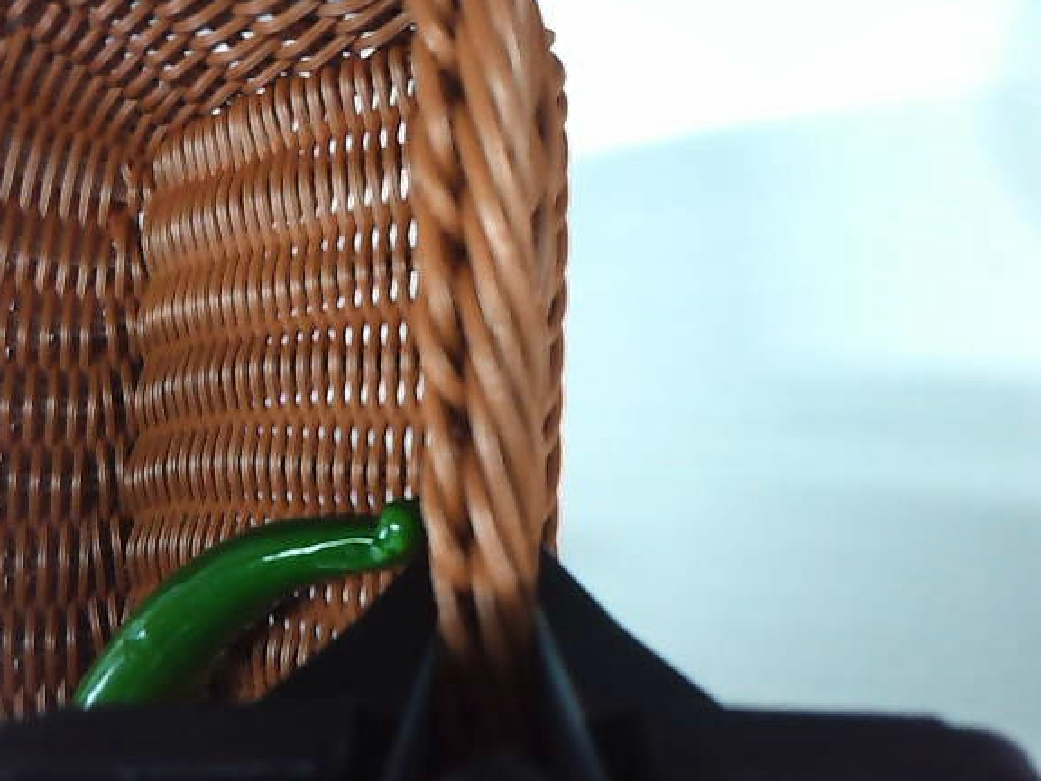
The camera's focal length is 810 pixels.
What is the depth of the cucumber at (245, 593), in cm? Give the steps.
Physical size ≈ 8.2 cm
Edges: (75, 698), (401, 498)
Apparent size = √((401 - 75)² + (698 - 498)²) = 382 px
Depth = focal length × physical size / apparent size = 810 × 8.2 / 382 = 17.4 cm
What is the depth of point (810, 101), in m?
0.341
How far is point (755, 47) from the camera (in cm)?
36.4
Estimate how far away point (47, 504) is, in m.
0.241
